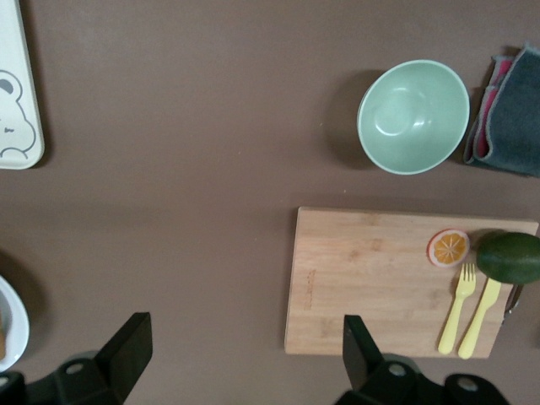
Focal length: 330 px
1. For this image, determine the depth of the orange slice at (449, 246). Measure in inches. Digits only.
17.3
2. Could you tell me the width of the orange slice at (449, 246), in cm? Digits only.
5.8
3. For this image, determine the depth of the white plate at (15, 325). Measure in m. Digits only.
0.454
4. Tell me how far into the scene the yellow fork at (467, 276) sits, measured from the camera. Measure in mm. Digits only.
453
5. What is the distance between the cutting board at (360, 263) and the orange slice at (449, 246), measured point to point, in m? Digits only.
0.121
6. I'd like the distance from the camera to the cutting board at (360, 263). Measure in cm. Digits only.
45.0
